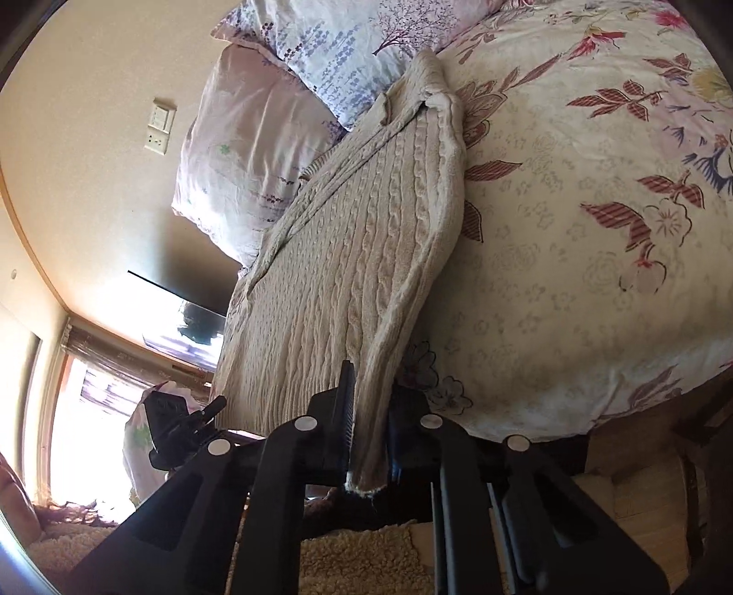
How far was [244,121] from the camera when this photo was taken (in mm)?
428

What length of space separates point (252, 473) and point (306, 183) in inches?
21.21

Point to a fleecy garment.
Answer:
[358, 567]

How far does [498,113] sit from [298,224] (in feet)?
1.090

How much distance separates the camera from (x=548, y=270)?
0.084 meters

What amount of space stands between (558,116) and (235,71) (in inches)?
21.50

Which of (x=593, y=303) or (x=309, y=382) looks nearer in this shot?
(x=593, y=303)

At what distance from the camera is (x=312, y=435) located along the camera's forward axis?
74 millimetres

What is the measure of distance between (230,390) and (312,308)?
0.286m

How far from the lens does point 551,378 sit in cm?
7.3

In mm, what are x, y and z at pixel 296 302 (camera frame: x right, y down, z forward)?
(-66, 5, 265)

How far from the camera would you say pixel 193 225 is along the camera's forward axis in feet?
2.848

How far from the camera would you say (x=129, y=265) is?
3.275ft

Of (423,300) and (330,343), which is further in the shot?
(330,343)

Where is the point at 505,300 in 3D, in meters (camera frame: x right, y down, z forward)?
(0.052, 0.001, 0.097)

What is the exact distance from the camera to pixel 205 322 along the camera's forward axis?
124.4 centimetres

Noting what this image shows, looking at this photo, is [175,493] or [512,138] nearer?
[175,493]

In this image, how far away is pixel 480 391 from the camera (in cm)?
9.4
